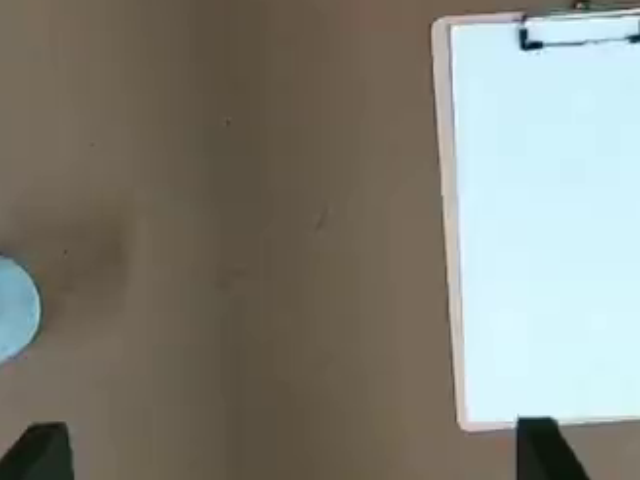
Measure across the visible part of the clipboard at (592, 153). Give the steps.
Physical size: about 31.8 cm
Edges: (583, 0), (610, 421)
Size in pixels = sqrt((610 - 583)^2 + (421 - 0)^2) = 422 px
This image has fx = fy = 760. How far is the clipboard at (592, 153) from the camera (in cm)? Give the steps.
Distance = focal length * physical size / size in pixels = 760 * 31.8 / 422 = 57.3 cm
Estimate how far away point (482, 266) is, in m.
0.566
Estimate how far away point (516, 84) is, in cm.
56.1
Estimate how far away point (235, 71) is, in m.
0.563
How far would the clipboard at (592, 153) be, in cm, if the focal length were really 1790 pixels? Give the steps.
Distance = focal length * physical size / size in pixels = 1790 * 31.8 / 422 = 134.9 cm
